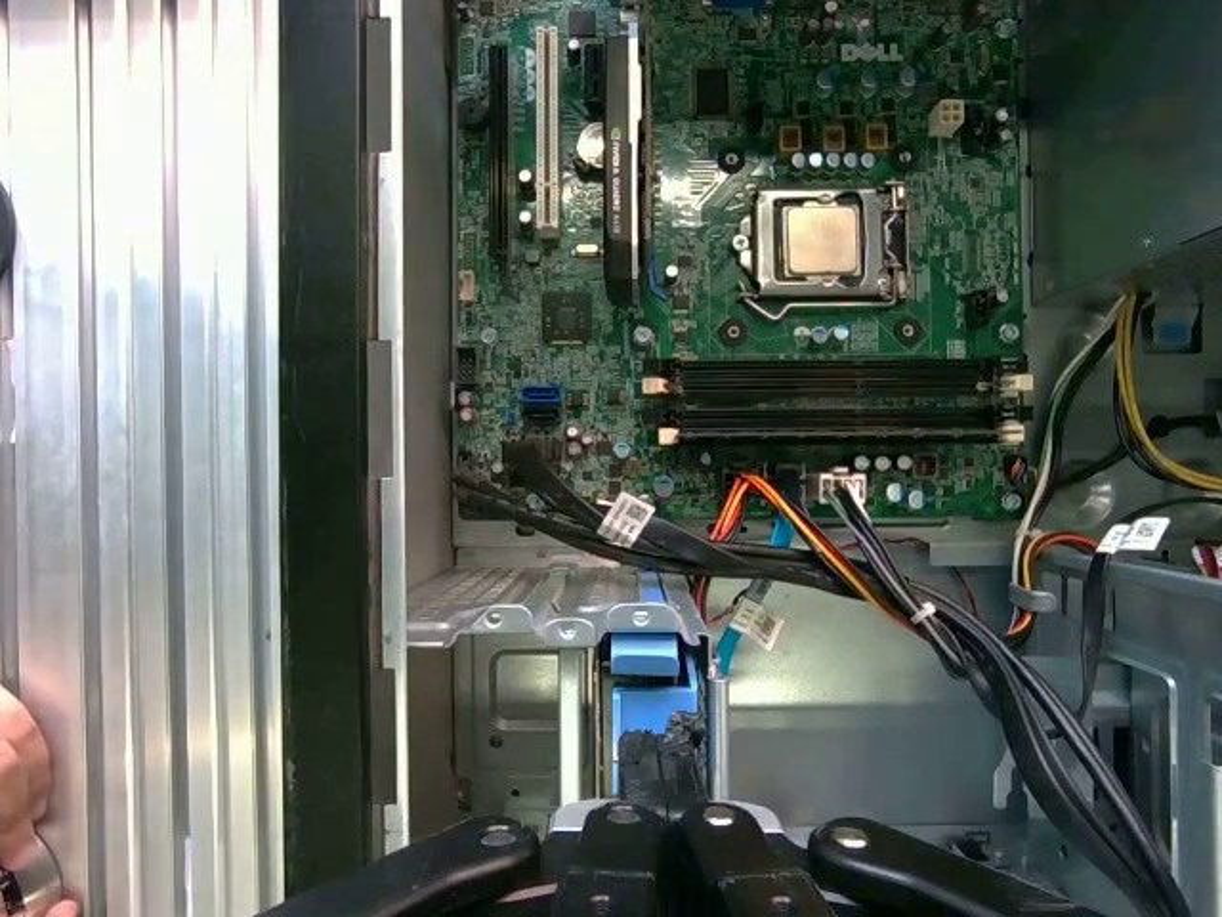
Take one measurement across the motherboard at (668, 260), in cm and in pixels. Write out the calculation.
True size ≈ 24.5 cm
Opposite edges: (457, 260), (1022, 260)
Apparent size = 1022 - 457 = 565 px
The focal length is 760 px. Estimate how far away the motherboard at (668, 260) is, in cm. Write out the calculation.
Depth = focal length * true size / apparent size = 760 * 24.5 / 565 = 33.0 cm
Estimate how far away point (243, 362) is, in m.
0.347
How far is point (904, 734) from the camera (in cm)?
34.1
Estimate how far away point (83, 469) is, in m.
0.349
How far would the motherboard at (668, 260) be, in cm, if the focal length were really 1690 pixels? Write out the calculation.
Depth = focal length * true size / apparent size = 1690 * 24.5 / 565 = 73.3 cm
